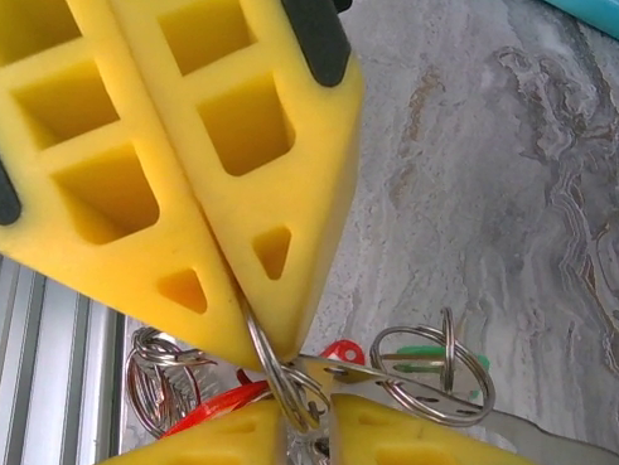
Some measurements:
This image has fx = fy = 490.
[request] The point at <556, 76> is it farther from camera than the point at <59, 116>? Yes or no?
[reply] Yes.
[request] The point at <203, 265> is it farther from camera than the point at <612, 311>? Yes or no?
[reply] No.
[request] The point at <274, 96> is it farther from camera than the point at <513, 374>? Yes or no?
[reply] No.
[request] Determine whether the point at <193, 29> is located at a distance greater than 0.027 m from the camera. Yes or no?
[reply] Yes.
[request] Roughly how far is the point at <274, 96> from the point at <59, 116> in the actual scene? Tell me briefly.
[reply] Around 0.027 m, point to point.
